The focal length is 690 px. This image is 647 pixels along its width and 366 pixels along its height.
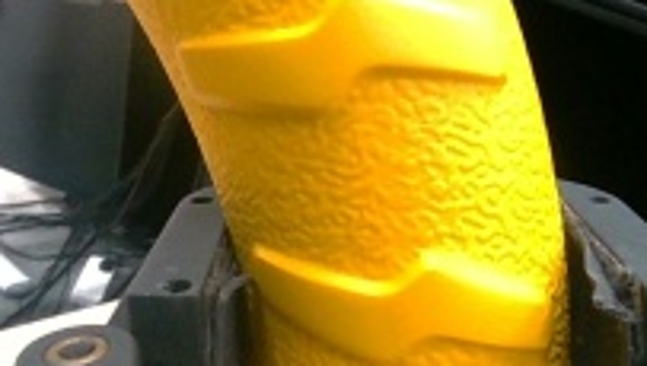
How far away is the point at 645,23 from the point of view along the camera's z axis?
103.8 cm

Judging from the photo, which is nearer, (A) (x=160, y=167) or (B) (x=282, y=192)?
(B) (x=282, y=192)

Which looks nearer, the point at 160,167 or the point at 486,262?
the point at 486,262

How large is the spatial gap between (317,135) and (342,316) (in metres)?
0.021

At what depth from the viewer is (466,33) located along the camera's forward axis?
0.077 meters

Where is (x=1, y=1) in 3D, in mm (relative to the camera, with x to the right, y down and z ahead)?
(-876, -490, 1971)

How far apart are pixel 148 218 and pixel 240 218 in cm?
183.1

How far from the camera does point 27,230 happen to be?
6.494ft

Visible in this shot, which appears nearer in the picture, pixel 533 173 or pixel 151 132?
pixel 533 173

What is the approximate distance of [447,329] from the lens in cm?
7.8

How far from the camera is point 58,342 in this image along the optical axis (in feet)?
0.250

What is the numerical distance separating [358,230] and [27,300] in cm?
179.8

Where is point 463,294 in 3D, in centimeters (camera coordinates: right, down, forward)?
(1.6, 1.3, 7.8)

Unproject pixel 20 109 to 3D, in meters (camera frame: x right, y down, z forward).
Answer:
(-0.848, -0.201, 2.000)

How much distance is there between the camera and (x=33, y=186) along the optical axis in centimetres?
216.5

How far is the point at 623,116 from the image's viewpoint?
3.564 feet

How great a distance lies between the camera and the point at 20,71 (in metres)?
1.972

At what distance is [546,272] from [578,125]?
44.17 inches

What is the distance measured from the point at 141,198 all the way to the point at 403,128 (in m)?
1.840

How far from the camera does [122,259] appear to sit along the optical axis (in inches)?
76.19
